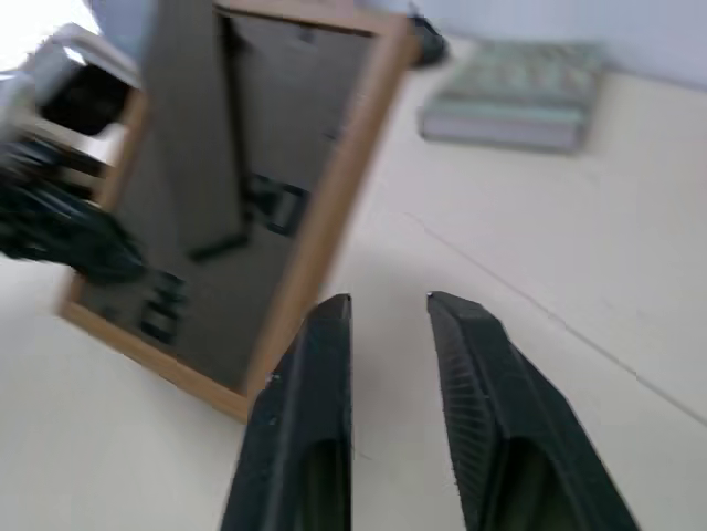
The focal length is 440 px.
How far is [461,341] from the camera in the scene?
7.4cm

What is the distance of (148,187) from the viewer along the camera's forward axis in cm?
20.2

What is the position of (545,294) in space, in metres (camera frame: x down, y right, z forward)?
(0.019, 0.128, 0.282)

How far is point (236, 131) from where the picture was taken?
0.605ft

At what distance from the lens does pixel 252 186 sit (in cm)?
18.1

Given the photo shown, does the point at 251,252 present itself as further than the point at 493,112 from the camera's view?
No

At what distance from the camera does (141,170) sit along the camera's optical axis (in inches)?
7.98

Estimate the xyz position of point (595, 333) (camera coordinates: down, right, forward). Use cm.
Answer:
(4.0, 14.6, 25.4)

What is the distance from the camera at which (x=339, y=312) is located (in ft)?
0.272

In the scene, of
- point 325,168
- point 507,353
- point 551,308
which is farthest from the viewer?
point 551,308

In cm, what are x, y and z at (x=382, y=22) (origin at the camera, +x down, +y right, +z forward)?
(-9.4, 1.4, 16.7)

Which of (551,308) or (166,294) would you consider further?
(551,308)

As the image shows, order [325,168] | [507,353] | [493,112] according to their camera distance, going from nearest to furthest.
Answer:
[507,353], [325,168], [493,112]

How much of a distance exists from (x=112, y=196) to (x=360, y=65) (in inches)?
5.19

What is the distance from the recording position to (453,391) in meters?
0.077

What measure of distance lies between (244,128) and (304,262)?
0.064 meters

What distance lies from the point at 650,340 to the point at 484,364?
234 mm

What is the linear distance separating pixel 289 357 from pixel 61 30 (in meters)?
0.208

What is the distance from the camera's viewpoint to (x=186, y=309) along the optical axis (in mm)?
191

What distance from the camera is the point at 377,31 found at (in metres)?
0.167

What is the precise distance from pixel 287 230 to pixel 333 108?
5.1 centimetres

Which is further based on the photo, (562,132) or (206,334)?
(562,132)
